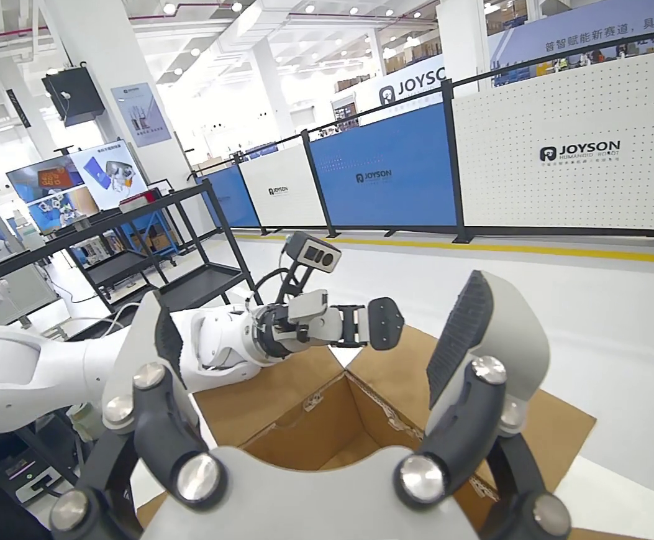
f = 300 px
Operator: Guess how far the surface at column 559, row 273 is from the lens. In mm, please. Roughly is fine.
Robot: around 1730 millimeters
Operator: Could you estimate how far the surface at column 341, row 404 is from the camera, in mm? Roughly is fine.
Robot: around 516 millimeters
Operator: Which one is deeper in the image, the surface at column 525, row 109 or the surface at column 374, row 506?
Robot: the surface at column 525, row 109
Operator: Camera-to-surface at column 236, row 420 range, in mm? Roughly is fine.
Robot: around 459 millimeters
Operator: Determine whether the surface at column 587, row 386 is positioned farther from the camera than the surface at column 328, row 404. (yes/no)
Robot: yes
